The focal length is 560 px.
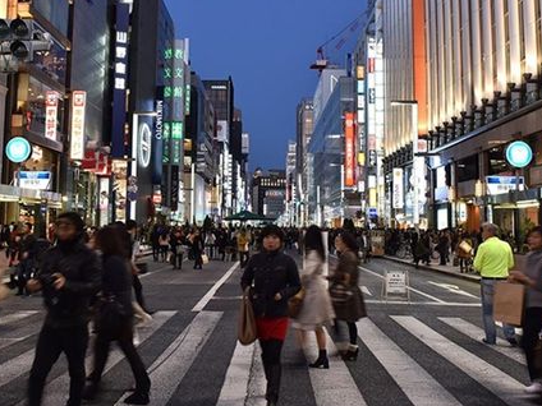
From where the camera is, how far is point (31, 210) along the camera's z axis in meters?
35.7

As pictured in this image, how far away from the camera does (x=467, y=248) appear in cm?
1850

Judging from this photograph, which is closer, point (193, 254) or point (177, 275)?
point (177, 275)

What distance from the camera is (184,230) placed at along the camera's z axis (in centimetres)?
3696

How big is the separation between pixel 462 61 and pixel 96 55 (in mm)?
31302

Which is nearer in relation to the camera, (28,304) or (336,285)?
(336,285)

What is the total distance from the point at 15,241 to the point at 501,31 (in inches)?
1361

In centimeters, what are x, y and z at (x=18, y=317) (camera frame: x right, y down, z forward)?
(-512, 232, 1117)

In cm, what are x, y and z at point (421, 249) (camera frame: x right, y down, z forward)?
(722, 225, 2712)

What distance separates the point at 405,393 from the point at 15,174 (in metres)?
28.3

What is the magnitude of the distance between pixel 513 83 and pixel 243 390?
120 feet

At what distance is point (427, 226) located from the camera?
5635 centimetres

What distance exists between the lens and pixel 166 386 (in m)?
6.33

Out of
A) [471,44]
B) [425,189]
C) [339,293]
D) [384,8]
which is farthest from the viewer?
[384,8]

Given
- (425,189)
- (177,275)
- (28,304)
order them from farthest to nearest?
(425,189), (177,275), (28,304)

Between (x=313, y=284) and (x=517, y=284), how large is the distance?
2601 mm

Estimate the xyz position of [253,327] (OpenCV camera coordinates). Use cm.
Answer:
(-17, 123, 548)

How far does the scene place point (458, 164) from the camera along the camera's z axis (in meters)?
48.3

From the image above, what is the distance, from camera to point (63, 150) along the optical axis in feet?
130

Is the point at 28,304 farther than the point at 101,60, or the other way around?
the point at 101,60

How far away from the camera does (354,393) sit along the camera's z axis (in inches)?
243

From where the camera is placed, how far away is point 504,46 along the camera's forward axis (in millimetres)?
38994

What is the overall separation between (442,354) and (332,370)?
2049mm
